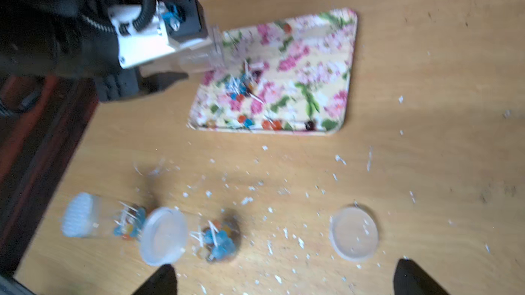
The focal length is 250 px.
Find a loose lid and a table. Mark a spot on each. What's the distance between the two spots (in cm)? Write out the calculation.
Loose lid: at (353, 234), depth ≈ 29.7 cm
Table: at (502, 65), depth ≈ 30.1 cm
Gap across the image ≈ 25.8 cm
Depth gap = 30.1 - 29.7 = 0.4 cm
Distance = sqrt(gap across the image^2 + depth gap^2) = sqrt(25.8^2 + 0.4^2) = 25.8 cm
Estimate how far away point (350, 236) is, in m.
0.30
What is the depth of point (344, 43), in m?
0.41
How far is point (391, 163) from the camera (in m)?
0.31
